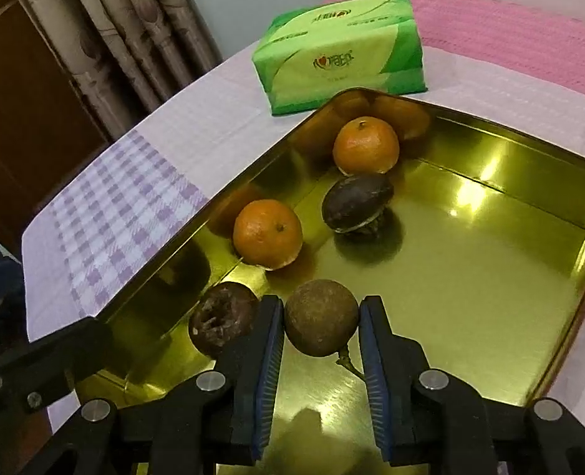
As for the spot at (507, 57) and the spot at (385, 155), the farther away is the spot at (507, 57).
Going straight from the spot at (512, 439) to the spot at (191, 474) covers 6.3 cm.
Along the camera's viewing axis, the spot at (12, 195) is 105.9 cm out.
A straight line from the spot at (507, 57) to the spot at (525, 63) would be 2.0 cm long.
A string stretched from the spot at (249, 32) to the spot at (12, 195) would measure 95.4 cm.
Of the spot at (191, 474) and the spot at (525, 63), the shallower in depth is the spot at (191, 474).
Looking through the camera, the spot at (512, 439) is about 6.2 cm away.
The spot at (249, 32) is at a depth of 86.1 cm.
